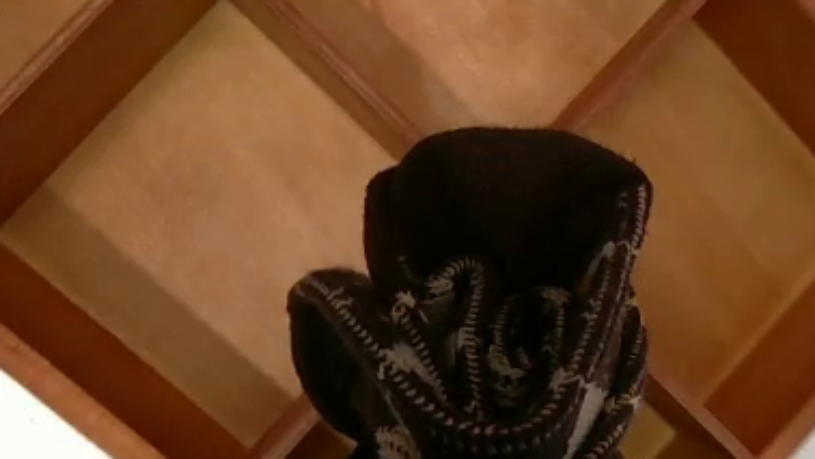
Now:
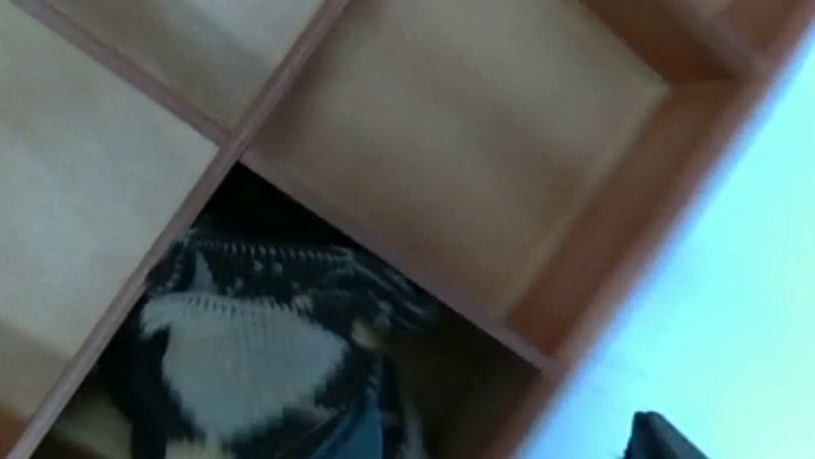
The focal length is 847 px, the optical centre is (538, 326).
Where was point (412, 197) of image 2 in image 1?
hidden
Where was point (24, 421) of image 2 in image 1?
[249, 449]
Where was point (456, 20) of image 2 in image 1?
[682, 134]
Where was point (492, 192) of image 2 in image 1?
[696, 295]
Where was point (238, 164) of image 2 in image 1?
hidden
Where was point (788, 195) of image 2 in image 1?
out of view
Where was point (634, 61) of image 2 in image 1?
out of view
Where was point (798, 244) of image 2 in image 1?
out of view
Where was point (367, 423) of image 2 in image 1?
on the gripper
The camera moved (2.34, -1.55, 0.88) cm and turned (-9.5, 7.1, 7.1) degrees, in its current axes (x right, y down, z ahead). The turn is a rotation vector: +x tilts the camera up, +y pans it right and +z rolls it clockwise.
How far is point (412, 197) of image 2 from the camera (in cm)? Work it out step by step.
Match in image 1: hidden, so can't triangulate
Depth ≈ 22.2 cm
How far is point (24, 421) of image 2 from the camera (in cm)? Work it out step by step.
Match in image 1: (249, 449)
Lens distortion: small
With the camera's turn undone = (249, 449) rotated by (9.5, -7.1, -7.1) degrees = (141, 353)
Disparity in x = 141 - 24 = 117 px
Pixels from centre = 141 - 538 = -397 px
Depth = (focal length * move right - pixels from centre * move ahead) / disparity = (847 * 2.34 - (-397) * 0.88) / 117 = (1981.98 - (-349.36)) / 117 = 2331.34 / 117 = 19.9 cm
